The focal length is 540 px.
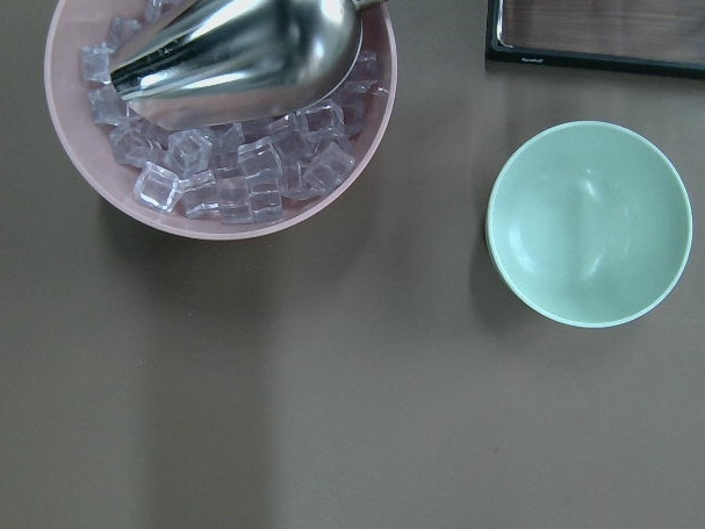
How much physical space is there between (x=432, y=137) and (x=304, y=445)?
0.804 feet

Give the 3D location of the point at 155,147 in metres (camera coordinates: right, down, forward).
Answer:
(-0.124, -0.074, 0.337)

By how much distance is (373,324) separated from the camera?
0.394m

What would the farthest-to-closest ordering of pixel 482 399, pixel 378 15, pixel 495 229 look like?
pixel 482 399
pixel 495 229
pixel 378 15

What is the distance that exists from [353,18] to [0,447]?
1.223 ft

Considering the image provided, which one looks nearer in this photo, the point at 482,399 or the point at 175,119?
the point at 175,119

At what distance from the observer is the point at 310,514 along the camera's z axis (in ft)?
1.261

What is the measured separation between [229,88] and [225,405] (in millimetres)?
217

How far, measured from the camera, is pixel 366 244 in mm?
397

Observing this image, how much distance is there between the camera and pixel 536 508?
1.286 ft

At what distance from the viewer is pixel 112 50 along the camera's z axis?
322 mm

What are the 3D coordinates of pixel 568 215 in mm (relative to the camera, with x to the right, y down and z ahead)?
(159, -36, 397)

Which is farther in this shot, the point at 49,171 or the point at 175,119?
the point at 49,171

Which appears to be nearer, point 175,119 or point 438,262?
point 175,119

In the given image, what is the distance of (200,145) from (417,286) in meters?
0.180

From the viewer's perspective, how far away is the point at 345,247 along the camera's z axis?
1.300 feet

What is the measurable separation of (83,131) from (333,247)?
0.586ft

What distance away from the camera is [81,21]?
1.034 ft

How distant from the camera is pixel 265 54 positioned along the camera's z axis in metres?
0.296

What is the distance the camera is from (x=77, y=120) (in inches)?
12.49

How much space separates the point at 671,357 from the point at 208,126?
37.0 cm

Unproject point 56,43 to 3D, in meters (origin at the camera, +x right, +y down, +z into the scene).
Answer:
(-0.168, -0.126, 0.304)

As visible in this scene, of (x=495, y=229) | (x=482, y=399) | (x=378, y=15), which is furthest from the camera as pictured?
(x=482, y=399)
